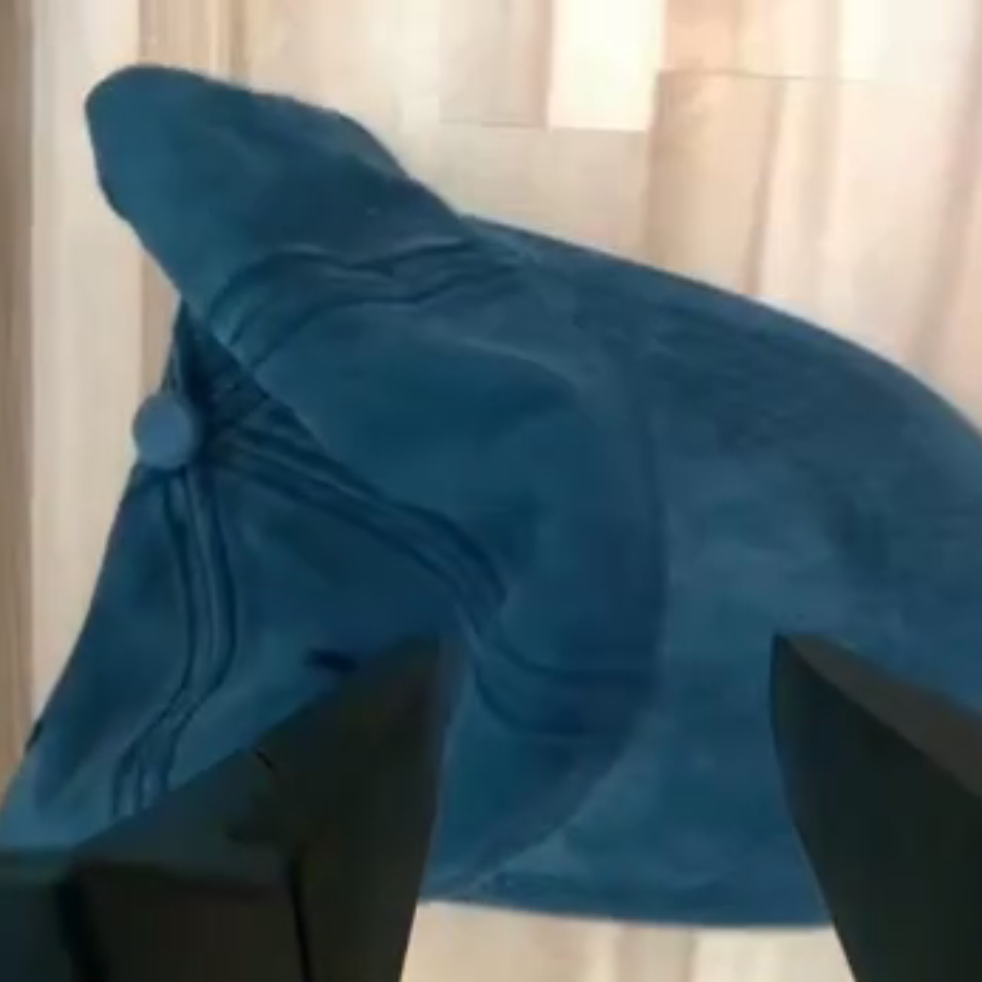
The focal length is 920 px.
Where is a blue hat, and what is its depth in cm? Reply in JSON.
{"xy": [499, 442], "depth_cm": 16.5}
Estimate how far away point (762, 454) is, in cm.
18.3
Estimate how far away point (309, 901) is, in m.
0.061
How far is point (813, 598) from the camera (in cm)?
18.5
